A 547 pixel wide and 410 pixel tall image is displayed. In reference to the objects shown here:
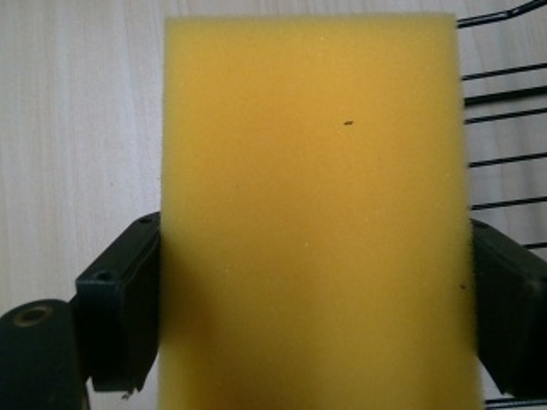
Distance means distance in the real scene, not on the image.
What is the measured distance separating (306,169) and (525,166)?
152 mm

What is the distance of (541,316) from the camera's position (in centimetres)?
6.4

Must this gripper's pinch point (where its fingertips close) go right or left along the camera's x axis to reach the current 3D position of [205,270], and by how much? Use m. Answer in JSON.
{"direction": "left", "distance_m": 0.022}

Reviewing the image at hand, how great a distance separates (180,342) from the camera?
7.9 cm

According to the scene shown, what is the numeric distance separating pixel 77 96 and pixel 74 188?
0.172ft

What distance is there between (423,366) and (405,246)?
0.083 ft

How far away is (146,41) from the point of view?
8.09 inches

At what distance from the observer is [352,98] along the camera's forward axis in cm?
8.1

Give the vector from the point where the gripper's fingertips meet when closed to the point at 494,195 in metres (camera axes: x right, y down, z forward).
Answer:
(0.099, -0.011, 0.067)

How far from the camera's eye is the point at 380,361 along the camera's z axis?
77 millimetres

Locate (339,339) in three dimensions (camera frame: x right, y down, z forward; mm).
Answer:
(14, 28, 78)

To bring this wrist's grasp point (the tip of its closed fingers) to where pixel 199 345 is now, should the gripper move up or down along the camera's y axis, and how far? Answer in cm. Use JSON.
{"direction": "down", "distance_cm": 2.3}

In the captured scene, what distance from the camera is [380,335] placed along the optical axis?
0.078 metres

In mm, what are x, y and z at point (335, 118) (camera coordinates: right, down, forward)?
(13, -19, 80)

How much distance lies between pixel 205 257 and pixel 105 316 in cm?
2.3

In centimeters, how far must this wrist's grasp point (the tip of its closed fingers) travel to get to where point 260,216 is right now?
3.5

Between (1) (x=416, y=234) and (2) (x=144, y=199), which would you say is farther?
(2) (x=144, y=199)

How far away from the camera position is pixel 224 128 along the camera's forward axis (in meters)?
0.080

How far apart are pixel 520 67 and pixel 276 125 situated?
167 mm

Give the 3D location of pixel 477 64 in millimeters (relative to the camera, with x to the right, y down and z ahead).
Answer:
(101, -70, 185)

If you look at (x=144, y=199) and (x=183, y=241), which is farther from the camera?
(x=144, y=199)

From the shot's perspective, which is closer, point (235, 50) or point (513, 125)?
point (235, 50)

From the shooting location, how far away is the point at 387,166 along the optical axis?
0.080 m

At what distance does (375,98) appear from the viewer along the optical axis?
0.081m

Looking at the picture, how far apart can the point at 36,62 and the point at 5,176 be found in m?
0.068
